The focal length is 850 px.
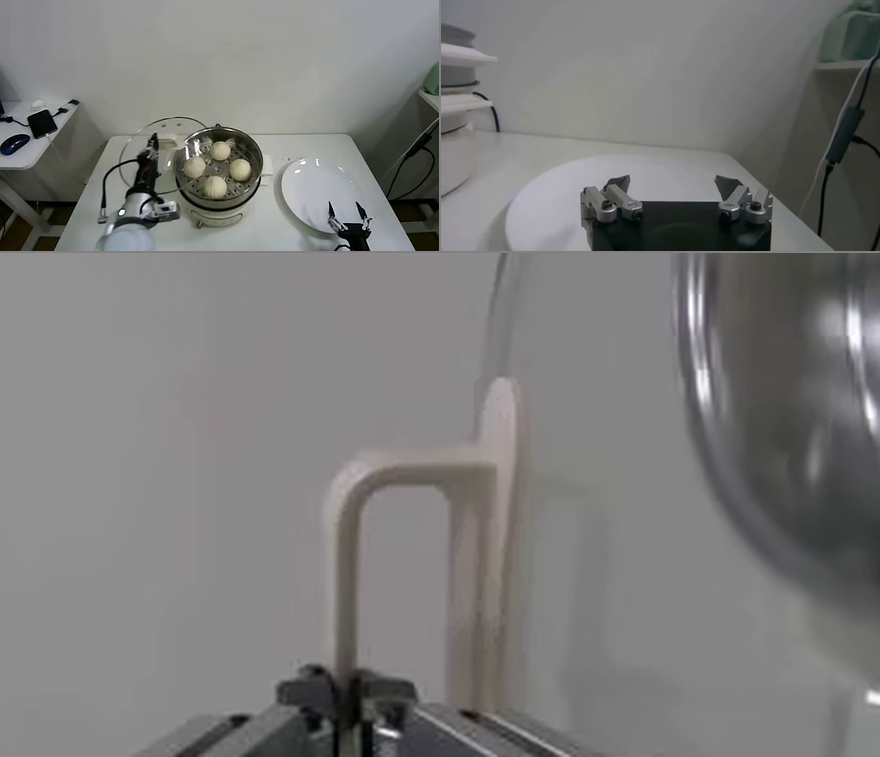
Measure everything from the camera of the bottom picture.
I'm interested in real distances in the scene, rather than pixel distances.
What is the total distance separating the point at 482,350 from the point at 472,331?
1.3 centimetres

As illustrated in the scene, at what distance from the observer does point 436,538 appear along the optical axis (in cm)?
56.7

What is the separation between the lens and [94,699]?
21.82 inches

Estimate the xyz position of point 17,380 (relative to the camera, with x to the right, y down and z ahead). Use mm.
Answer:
(-277, -81, 519)

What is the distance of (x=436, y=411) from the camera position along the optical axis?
55.3cm

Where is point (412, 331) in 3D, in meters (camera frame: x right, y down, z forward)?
(-0.019, -0.110, 0.544)

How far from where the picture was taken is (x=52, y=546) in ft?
1.762

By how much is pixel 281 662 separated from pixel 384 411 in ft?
0.596

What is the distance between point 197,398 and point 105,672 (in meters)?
0.198

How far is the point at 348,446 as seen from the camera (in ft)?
1.803

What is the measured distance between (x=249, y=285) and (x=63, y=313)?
0.405ft

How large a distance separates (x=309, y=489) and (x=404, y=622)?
0.109 meters

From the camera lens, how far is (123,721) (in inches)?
22.00

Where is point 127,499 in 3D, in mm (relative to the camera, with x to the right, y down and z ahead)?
(-206, -3, 538)

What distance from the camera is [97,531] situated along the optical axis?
539 millimetres

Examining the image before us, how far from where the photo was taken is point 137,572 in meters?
0.546

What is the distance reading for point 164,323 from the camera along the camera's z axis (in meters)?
0.525

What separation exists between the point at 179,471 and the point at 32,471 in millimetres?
100
